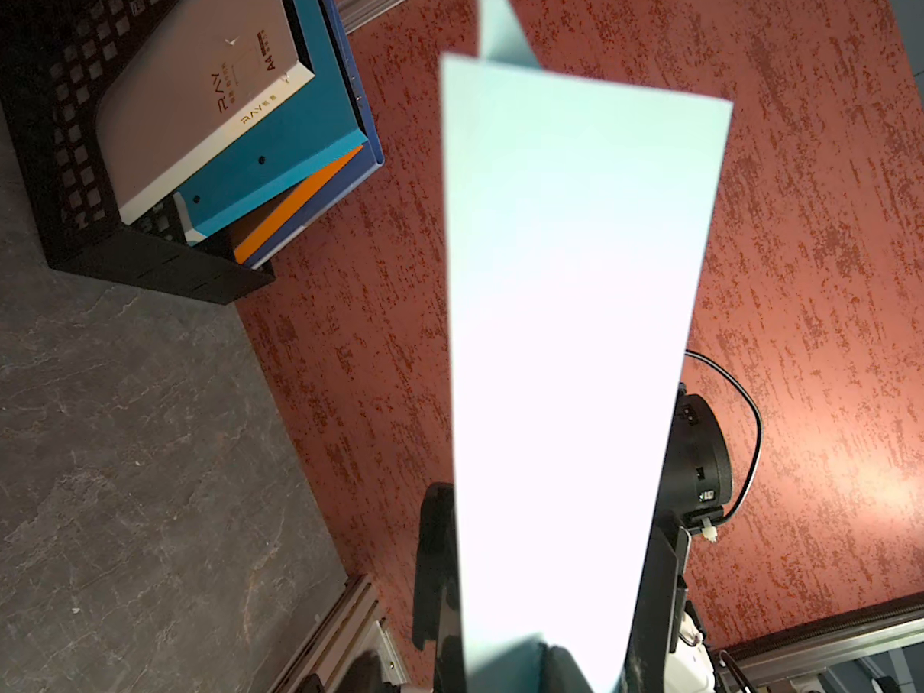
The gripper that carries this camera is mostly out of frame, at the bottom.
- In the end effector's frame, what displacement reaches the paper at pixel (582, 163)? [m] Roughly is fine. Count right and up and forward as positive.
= (0.01, 0.08, 0.00)
